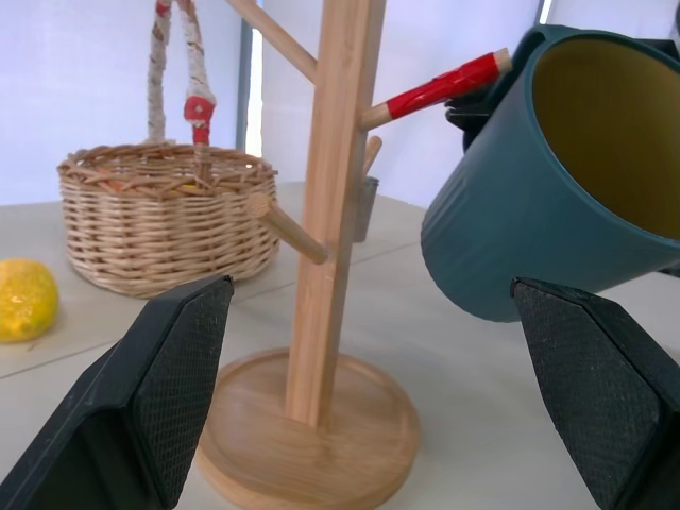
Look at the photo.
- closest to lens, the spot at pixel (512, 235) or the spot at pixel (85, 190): The spot at pixel (512, 235).
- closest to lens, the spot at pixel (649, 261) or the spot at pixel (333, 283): The spot at pixel (649, 261).
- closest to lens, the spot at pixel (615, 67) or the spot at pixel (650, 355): The spot at pixel (650, 355).
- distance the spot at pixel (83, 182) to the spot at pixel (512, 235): 13.2 inches.
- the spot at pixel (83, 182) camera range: 13.4 inches.
